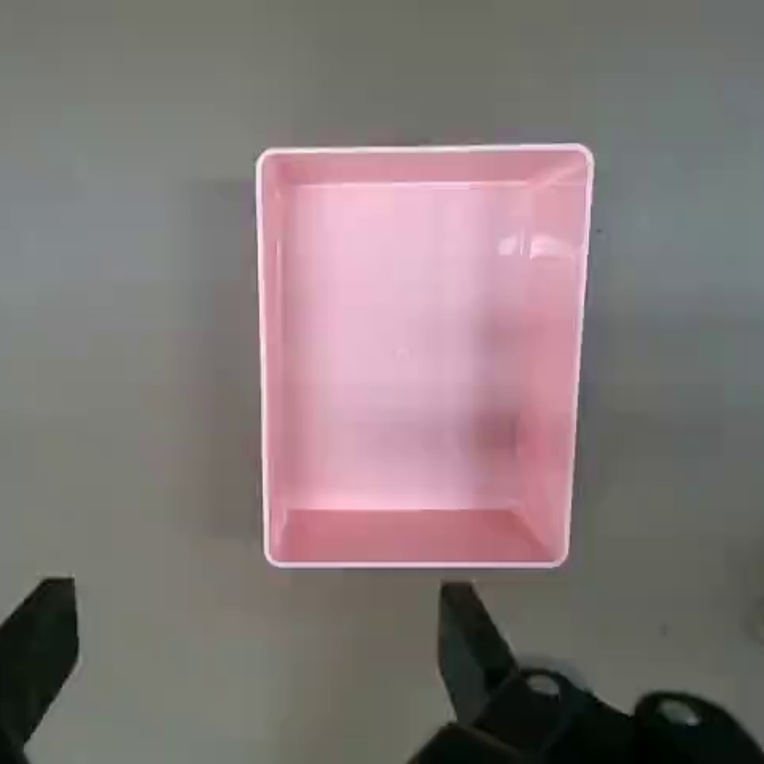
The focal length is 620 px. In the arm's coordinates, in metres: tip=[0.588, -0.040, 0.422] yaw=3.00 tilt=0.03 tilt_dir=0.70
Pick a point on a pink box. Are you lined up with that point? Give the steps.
Pink box: at (420, 360)
Spot straight below the gripper: (301, 378)
Error right in the image ~ 0.109 m
Error up in the image ~ 0.017 m
Image right, in the arm's axes = (cos(yaw), sin(yaw)) = (cos(3.00), sin(3.00)) = (-0.990, 0.141)
Image up, in the arm's axes = (-sin(yaw), cos(yaw)) = (-0.141, -0.990)
Move = error right * image right + error up * image up = 0.109 * (-0.990, 0.141) + 0.017 * (-0.141, -0.990) = (-0.110, -0.001) m
Goal = tip + move = (0.588, -0.040) + (-0.110, -0.001) = (0.478, -0.041) m
Length of the move = sqrt((-0.110)**2 + (-0.001)**2) = 0.110 m
Lined up (within 0.02 m)? 0.110 >= 0.02, so no
